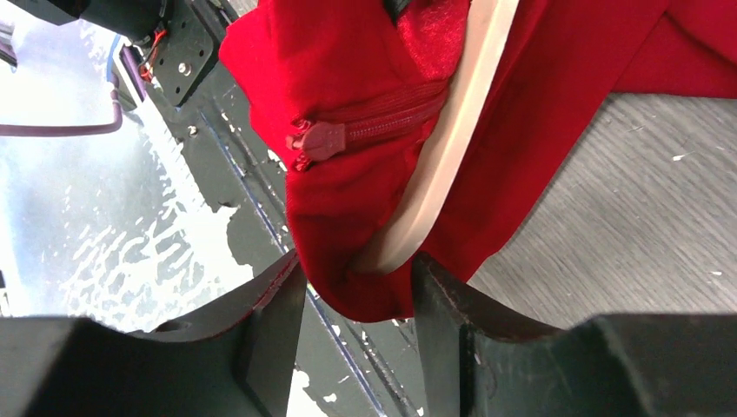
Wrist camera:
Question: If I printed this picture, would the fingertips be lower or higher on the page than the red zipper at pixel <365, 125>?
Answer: Lower

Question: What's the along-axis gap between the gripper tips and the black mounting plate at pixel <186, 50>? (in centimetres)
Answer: 22.9 cm

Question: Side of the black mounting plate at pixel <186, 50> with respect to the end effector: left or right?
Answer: Left

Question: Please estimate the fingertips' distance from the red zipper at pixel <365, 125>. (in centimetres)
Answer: 6.5 cm

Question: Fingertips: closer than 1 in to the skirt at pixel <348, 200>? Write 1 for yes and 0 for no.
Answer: 0

